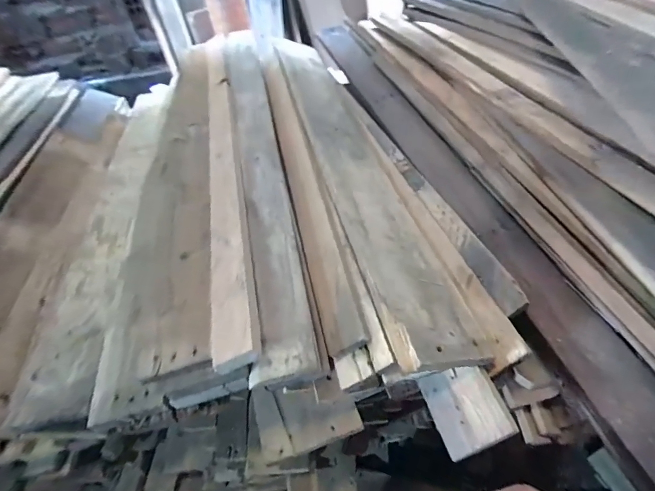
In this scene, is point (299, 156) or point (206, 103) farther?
point (206, 103)

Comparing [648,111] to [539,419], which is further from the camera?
[539,419]

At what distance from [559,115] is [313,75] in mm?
680

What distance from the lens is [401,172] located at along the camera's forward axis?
83.0 centimetres

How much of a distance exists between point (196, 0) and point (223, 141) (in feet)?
3.85

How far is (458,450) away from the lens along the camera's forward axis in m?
0.48

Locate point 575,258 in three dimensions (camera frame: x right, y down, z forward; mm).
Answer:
(407, 20, 587)

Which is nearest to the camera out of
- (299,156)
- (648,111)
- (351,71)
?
(648,111)

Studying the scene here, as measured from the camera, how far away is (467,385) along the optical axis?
498 millimetres

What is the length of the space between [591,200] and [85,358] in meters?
0.85

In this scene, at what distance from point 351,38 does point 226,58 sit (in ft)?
1.43

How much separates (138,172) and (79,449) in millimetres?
558

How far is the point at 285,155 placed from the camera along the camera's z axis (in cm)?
81.7

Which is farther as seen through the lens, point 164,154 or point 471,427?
point 164,154

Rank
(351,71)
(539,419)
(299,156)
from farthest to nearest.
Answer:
(351,71) → (299,156) → (539,419)

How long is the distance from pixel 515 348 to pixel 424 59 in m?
0.90

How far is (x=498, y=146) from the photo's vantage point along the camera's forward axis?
784mm

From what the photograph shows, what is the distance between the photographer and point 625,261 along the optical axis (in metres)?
0.55

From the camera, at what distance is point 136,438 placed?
63.7 cm

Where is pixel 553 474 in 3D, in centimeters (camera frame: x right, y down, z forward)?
(72.3, 73.1, 113.4)

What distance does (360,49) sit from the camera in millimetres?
1176

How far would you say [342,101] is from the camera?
103.1cm

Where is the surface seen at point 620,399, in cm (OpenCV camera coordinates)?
(39.4, 20.6, 47.5)
